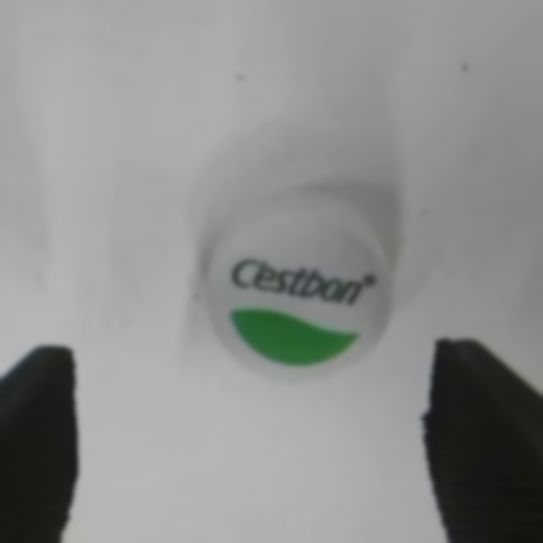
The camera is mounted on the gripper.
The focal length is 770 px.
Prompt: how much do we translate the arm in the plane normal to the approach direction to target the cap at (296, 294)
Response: I'd say 1 centimetre right and 2 centimetres up.

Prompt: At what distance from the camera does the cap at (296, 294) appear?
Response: It's roughly 12 centimetres from the lens.

